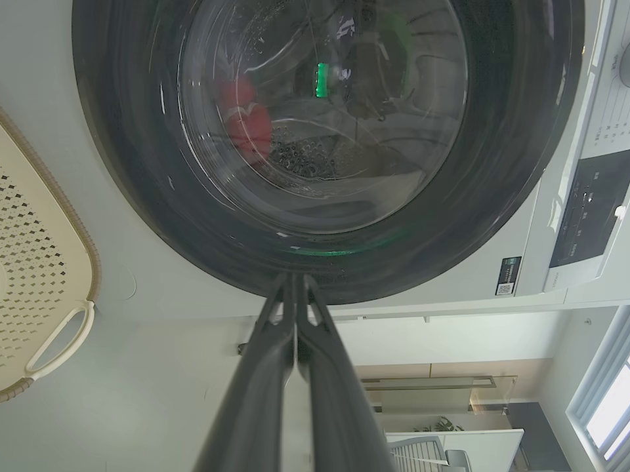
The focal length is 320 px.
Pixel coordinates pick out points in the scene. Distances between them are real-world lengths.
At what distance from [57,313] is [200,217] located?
0.651ft

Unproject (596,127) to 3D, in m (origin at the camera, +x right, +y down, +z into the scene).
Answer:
(0.267, -0.103, 0.308)

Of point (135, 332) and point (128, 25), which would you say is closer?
point (128, 25)

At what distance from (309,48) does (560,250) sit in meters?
0.38

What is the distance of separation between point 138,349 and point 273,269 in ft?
1.50

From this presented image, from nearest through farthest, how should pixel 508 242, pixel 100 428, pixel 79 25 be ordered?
pixel 79 25 → pixel 508 242 → pixel 100 428

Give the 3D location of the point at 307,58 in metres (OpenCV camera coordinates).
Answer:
(-0.008, -0.202, 0.361)

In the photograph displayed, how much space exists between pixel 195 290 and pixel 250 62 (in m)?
0.32

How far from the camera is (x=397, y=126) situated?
0.37 metres

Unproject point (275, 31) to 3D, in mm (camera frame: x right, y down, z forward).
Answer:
(-44, -230, 354)

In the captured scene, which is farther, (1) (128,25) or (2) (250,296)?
(2) (250,296)

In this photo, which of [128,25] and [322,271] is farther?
[322,271]

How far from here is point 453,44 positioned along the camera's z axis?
30.8 cm

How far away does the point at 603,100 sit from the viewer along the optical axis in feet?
0.96

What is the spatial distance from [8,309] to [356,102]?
478mm

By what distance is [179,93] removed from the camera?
0.34m

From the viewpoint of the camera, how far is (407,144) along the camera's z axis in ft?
1.22

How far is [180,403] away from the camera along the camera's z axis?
31.62 inches

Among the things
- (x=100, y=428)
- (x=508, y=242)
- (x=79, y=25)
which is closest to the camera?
(x=79, y=25)

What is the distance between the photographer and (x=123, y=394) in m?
0.61

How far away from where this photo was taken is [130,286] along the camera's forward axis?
0.48 meters

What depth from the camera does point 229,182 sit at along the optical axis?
0.39 metres

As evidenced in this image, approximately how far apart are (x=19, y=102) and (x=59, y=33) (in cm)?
10.1
